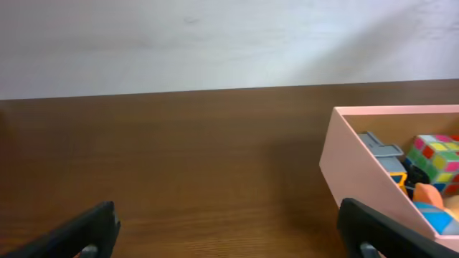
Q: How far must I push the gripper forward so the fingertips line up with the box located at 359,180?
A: about 0.129 m
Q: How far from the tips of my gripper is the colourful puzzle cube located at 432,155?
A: about 0.335 m
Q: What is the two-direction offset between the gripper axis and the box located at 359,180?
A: right 0.139 m; down 0.086 m
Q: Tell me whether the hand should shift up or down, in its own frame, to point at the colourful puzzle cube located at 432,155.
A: down
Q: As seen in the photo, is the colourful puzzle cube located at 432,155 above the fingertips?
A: yes
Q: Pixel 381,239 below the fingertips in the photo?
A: yes
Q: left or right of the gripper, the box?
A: right
